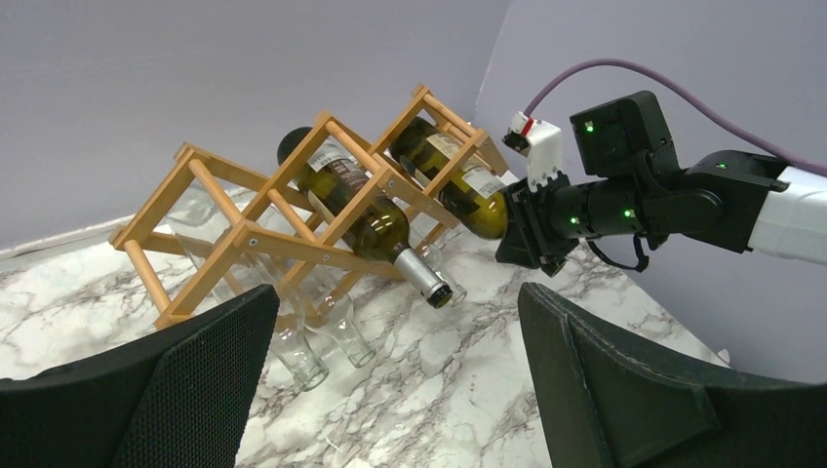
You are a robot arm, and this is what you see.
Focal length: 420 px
Looking at this photo, which direction (right or left) should the gripper shift to avoid the white tag @ (x=478, y=177)?
(a) right
(b) left
b
Which horizontal side of the robot's hand does the bottle @ (x=423, y=148) occupy in the photo?
(a) left
(b) right
b
Would the gripper's fingertips be past the bottle @ (x=423, y=148) after a 200 mm push forward?
(a) No
(b) Yes
a
